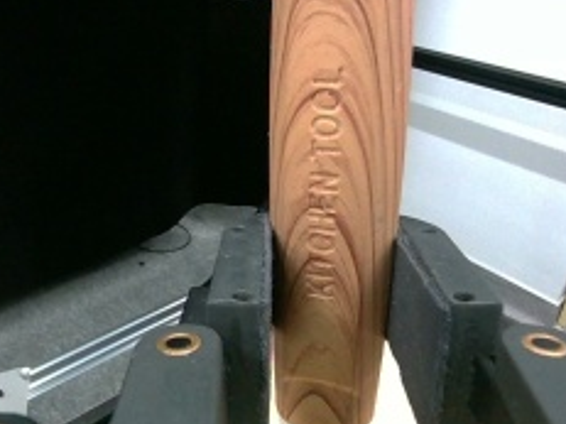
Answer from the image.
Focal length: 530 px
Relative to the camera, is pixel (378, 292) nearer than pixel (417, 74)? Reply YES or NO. YES
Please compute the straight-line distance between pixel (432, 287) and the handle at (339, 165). 1.0 inches
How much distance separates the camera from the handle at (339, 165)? 3.5 inches
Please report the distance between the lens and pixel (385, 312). 4.0 inches
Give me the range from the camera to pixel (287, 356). 4.0 inches
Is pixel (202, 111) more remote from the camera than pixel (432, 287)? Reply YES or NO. YES
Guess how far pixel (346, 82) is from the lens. 3.4 inches
